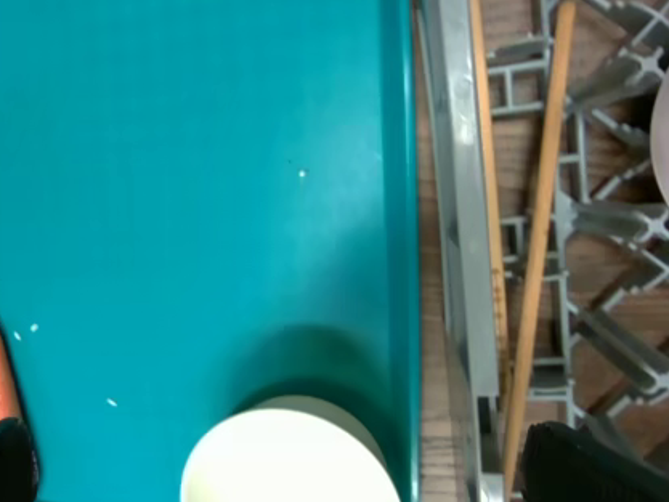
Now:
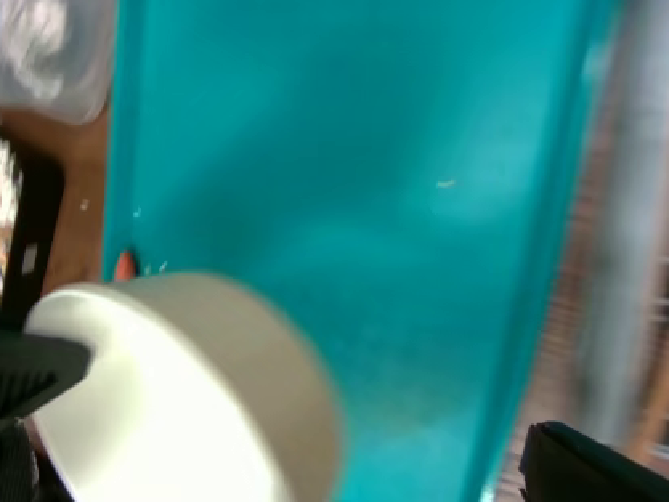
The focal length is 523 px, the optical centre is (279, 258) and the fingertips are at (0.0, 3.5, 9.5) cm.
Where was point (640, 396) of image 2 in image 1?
[509, 350]
